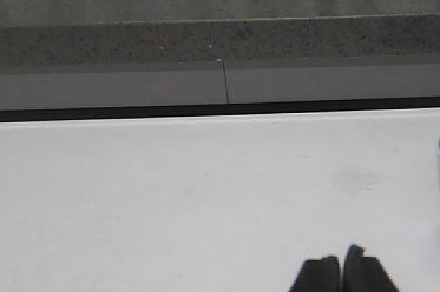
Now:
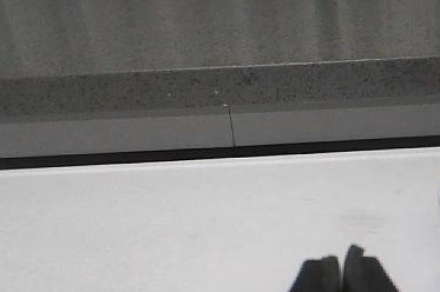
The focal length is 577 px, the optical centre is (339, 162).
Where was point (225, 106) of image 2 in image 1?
[219, 61]
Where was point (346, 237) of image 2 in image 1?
[341, 193]
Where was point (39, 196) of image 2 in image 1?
[28, 148]
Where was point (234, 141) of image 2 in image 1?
[228, 98]
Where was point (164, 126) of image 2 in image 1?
[157, 81]
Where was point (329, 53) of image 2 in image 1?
[326, 9]
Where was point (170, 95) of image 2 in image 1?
[163, 49]
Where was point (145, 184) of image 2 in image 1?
[137, 139]
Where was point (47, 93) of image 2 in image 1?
[36, 44]
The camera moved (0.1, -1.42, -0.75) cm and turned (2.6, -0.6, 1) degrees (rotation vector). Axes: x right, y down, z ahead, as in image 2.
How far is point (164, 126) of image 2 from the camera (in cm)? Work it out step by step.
Match in image 1: (157, 81)
Lens distortion: small
With the camera's turn undone = (157, 81) rotated by (-2.6, 0.6, -1) degrees = (163, 111)
Parallax in y = 111 - 126 = -15 px
Pixels from centre = 111 - 162 = -51 px
Depth = (focal length * move down - pixels from centre * move ahead) / parallax = (577 * (-1.42) - (-51) * (-0.75)) / (-15) = (-819.34 - 38.25) / (-15) = -857.59 / (-15) = 57.2 cm
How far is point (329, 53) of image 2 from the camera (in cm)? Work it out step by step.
Match in image 1: (326, 9)
Lens distortion: small
With the camera's turn undone = (326, 9) rotated by (-2.6, 0.6, -1) degrees = (330, 37)
Parallax in y = 37 - 53 = -16 px
Pixels from centre = 37 - 162 = -125 px
Depth = (focal length * move down - pixels from centre * move ahead) / parallax = (577 * (-1.42) - (-125) * (-0.75)) / (-16) = (-819.34 - 93.75) / (-16) = -913.09 / (-16) = 57.1 cm
